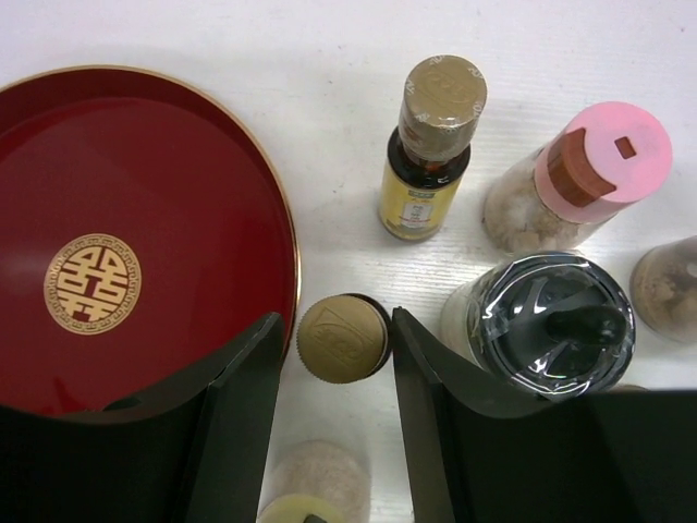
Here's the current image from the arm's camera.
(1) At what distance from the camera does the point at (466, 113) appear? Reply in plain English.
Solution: The point at (466, 113) sits about 14.2 cm away.
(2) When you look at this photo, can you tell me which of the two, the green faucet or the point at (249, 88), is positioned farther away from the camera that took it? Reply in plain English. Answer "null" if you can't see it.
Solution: null
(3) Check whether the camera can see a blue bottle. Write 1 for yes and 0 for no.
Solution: 0
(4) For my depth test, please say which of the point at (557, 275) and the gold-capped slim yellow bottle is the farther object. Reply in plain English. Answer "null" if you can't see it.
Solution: The point at (557, 275), I'd say.
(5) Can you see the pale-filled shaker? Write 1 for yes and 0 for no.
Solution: 1
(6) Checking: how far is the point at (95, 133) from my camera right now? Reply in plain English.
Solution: 31.4 cm or so.
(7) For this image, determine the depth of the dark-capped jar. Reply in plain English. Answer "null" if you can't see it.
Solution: 15.7 cm or so.
